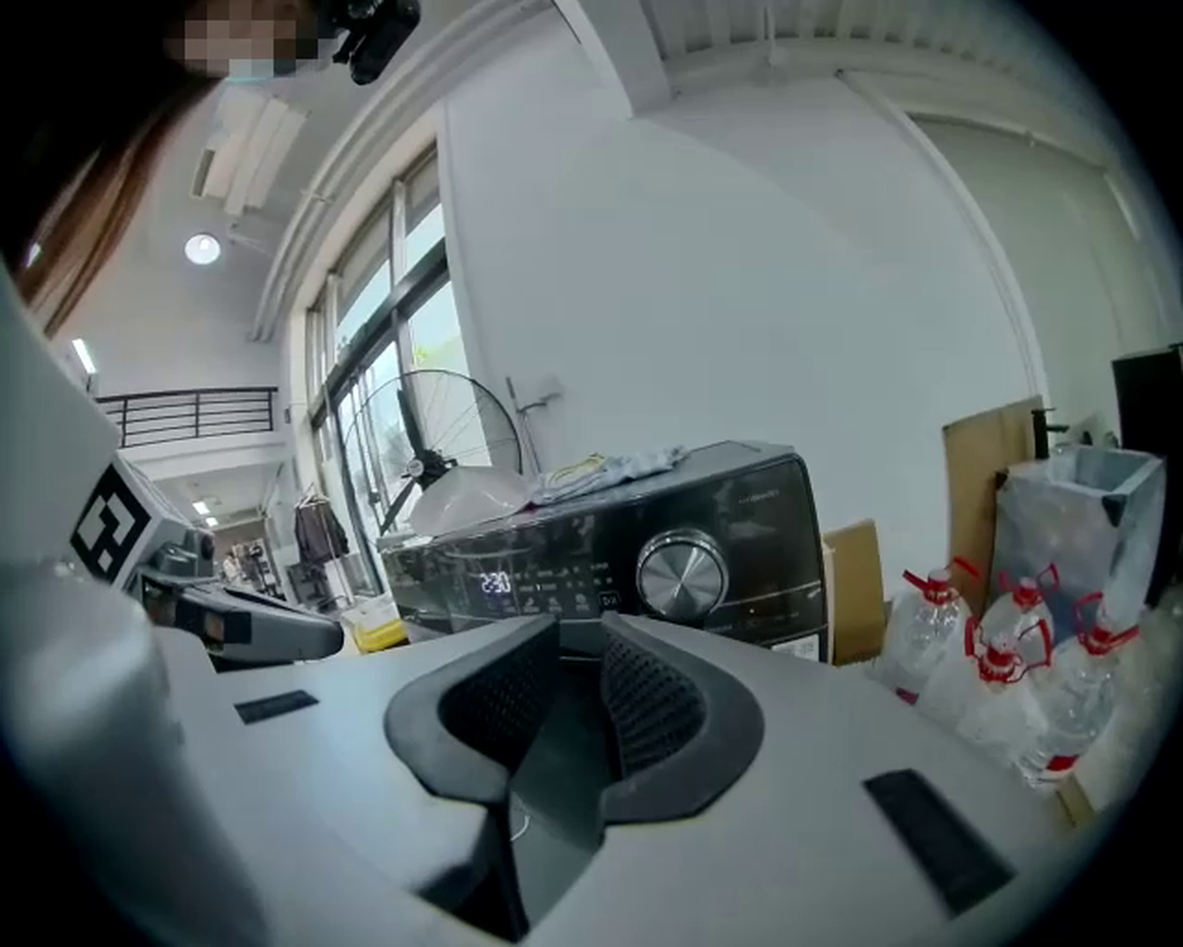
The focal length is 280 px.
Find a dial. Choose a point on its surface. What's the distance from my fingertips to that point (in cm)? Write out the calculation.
Where the fingertips would meet: at (570, 606), depth ≈ 10.7 cm
Dial: at (681, 574), depth ≈ 18.6 cm
Ahead = object depth − fingertip depth = 18.6 − 10.7 = 7.9 cm
Right of the fingertips ≈ 7.3 cm
Down from the fingertips ≈ 1.7 cm
Total distance = √(ahead² + right² + down²) = √(7.9² + 7.3² + 1.7²) = 10.9 cm
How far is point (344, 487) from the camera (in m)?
2.40
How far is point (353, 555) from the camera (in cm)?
248.6
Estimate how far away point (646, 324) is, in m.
0.88
